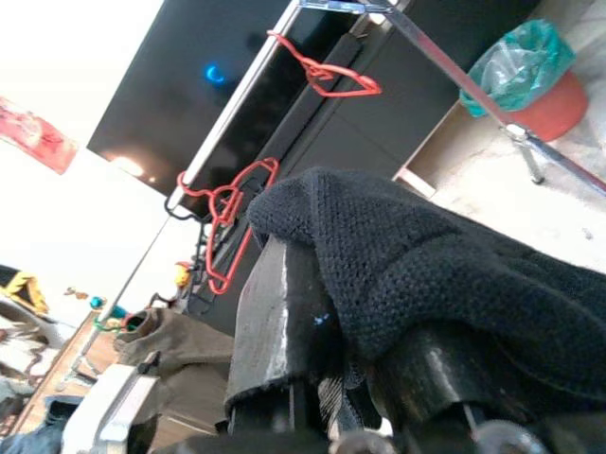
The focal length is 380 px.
- Is the point at (568, 270) further away from the camera than the point at (545, 84)?
- no
- Is the point at (138, 439) further away from the camera than the point at (410, 336)?
- yes
- Is the point at (570, 395) further away from the camera than the point at (588, 224)?
- no
- Depth estimate for the point at (560, 65), please. Tell me briefly.
- I'd say 34.8 inches.
- Straight-line distance, the point at (560, 65) to the point at (568, 270)? Tell me briefly.
- The distance is about 40.9 inches.
- If you measured straight from the point at (138, 439) to the point at (545, 84) with a ruler, what would you get? Tell me briefly.
- They're about 41.1 inches apart.
